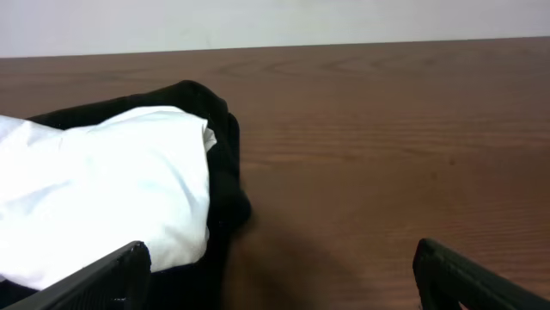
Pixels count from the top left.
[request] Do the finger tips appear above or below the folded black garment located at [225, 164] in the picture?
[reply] below
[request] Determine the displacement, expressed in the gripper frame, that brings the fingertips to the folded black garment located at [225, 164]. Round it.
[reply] 0.04 m left, then 0.04 m down, then 0.14 m forward
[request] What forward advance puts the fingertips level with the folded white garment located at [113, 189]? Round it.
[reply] 0.07 m
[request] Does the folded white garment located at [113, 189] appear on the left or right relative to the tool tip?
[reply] left
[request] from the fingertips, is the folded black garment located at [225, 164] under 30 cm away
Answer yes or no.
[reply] yes
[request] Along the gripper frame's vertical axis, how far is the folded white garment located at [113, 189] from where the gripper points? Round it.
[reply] 0.02 m down
